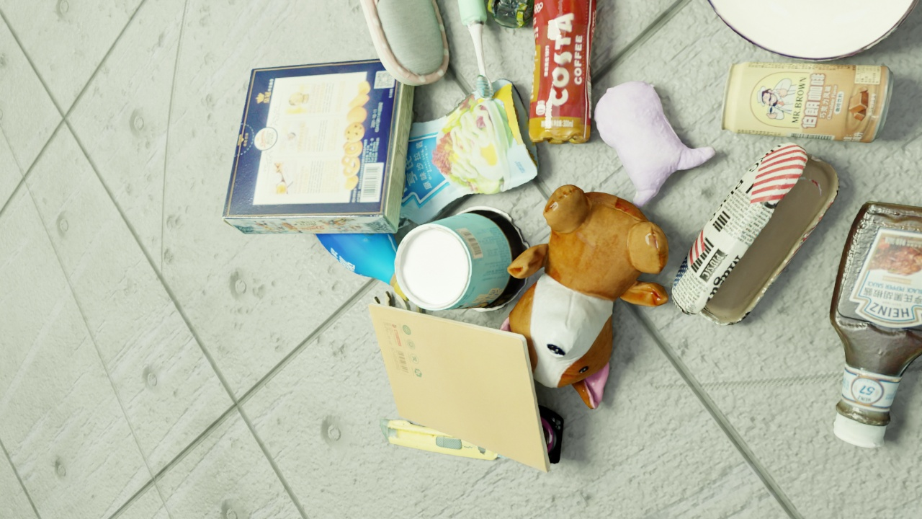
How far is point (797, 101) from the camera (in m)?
0.504
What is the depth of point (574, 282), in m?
0.538
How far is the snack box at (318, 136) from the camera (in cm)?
69.3
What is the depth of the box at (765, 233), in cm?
54.9
